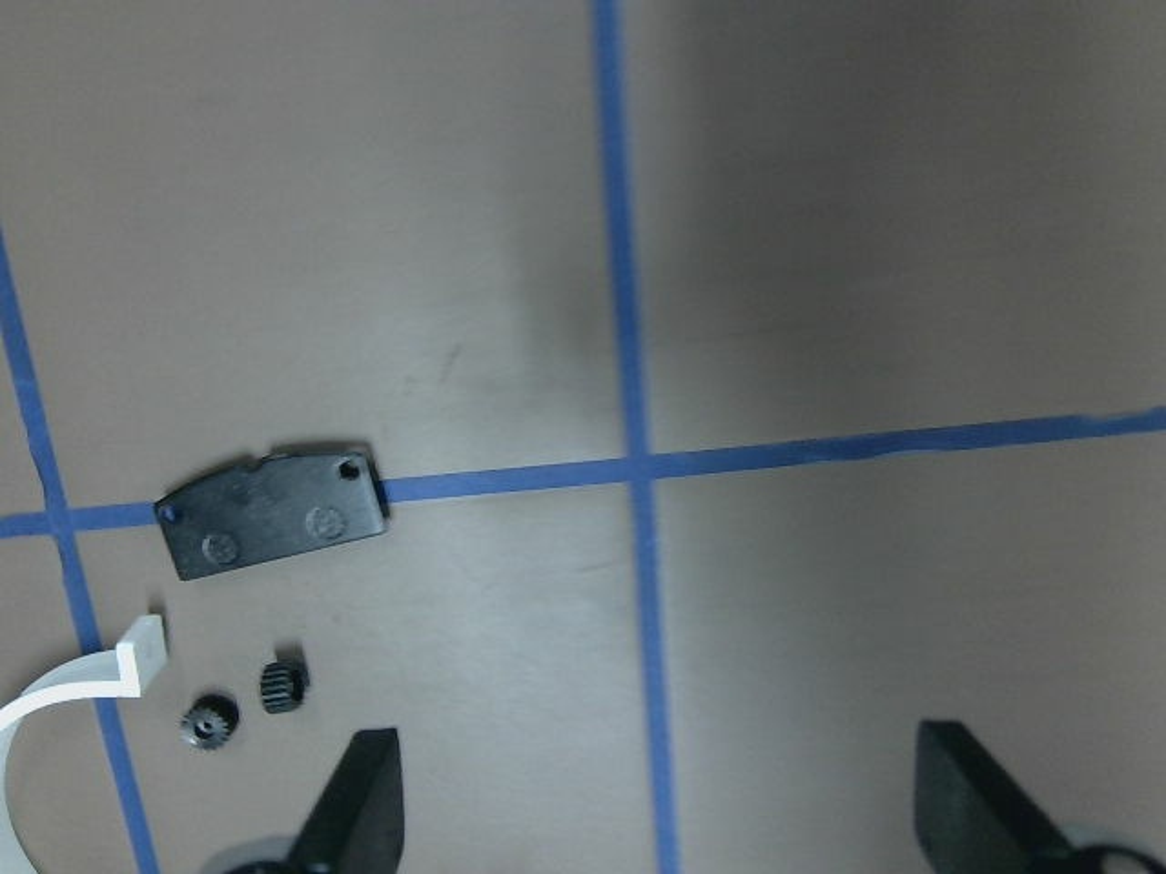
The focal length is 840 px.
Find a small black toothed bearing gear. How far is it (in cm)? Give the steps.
Pixel: (285, 678)
Opposite edges: (285, 661), (285, 711)
Span in pixels = 711 - 661 = 50 px
Physical span ~ 2.0 cm
Distance = focal length * physical span / span in pixels = 840 * 2.0 / 50 = 33.6 cm
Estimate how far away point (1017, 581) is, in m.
0.347
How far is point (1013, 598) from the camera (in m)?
0.349
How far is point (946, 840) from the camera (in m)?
0.133
